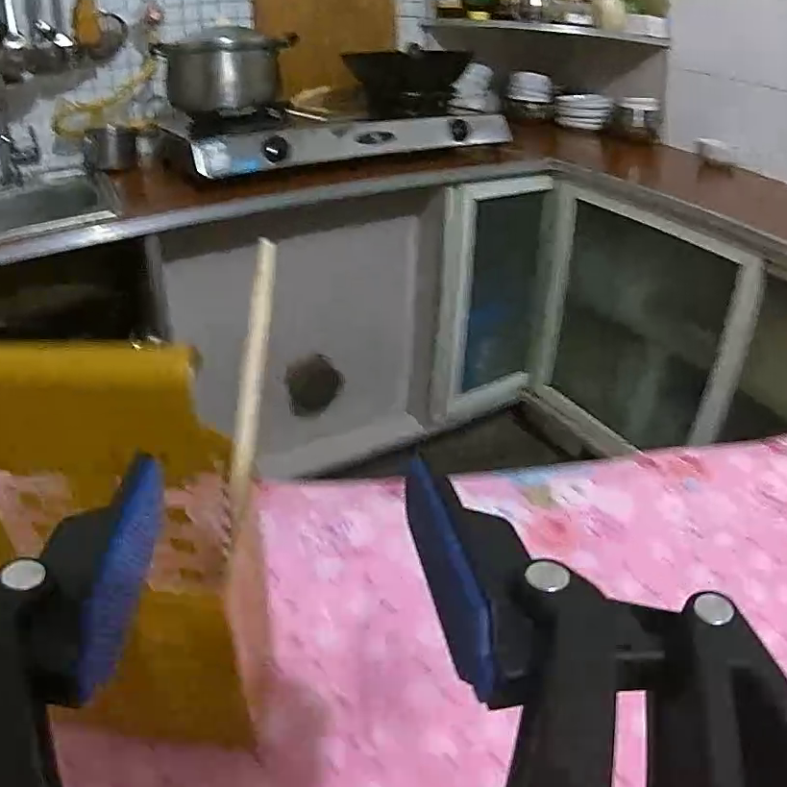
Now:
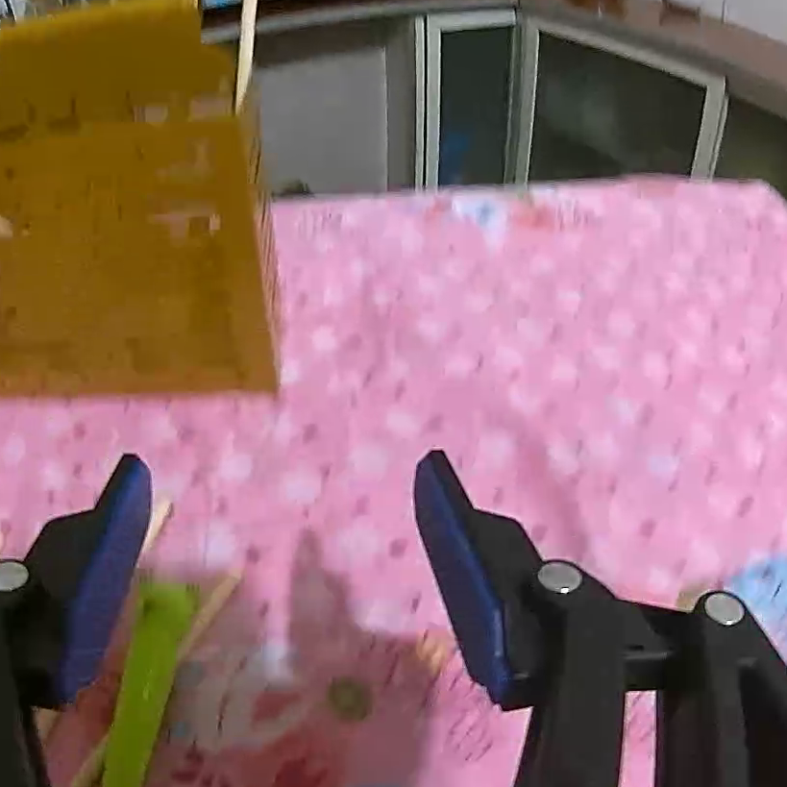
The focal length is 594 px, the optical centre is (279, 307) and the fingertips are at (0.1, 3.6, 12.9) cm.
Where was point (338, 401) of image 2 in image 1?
[322, 768]
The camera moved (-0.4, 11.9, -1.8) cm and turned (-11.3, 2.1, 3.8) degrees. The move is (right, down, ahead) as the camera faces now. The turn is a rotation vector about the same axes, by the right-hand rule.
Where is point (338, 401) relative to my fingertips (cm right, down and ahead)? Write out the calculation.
Match in image 1: (322, 768)
Lens distortion: too large to triangulate
Depth ~ 25.8 cm
Right of the camera = (x - centre x) * depth / focal length = (338 - 279) * 25.8 / 594 = 2.6 cm
Down from the camera = (y - centre y) * depth / focal length = (401 - 307) * 25.8 / 594 = 4.1 cm
Offset = (right, down, depth) - fingertips = (2.6, 4.1, 25.8) - (0.1, 3.6, 12.9) = (2.5, 0.5, 12.9) cm
Between the fingers? no
